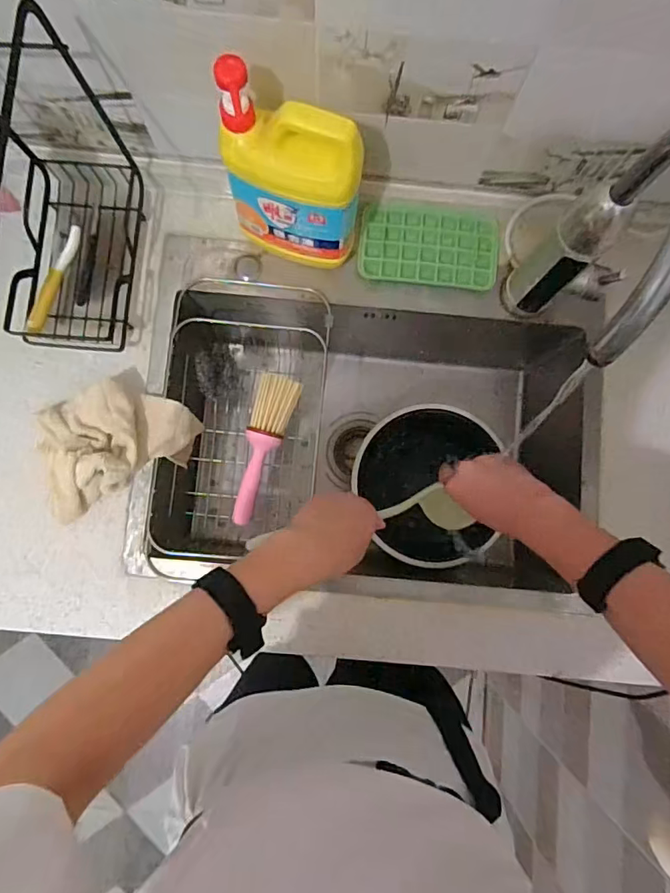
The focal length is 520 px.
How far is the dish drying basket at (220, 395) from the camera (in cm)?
70.4
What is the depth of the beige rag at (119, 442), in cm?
65.5
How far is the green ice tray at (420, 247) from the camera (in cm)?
68.7
